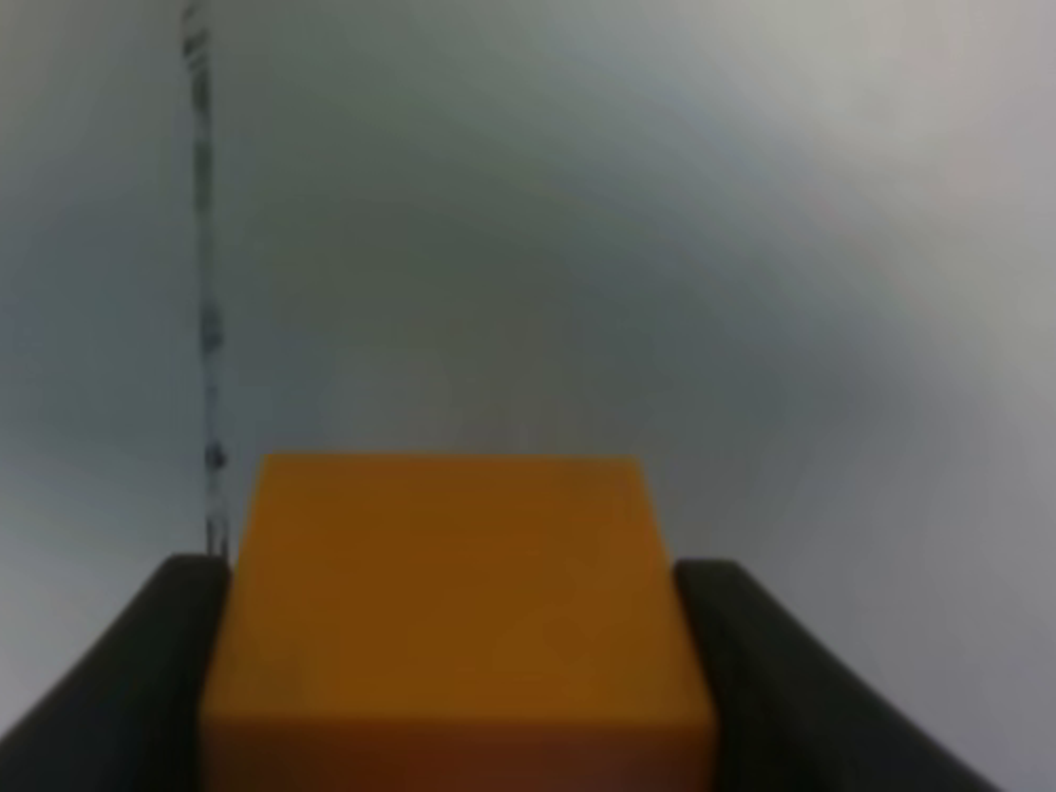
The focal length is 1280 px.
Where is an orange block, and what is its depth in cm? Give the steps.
Location: (446, 624)
Opposite edges: (222, 623), (685, 623)
Span in the image = 685 - 222 = 463 px
Real span ≈ 3.9 cm
Depth = focal length · real span / span in the image = 1280 · 3.9 / 463 = 10.8 cm
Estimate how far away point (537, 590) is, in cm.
11.0
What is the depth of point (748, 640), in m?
0.10
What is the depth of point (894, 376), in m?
0.17
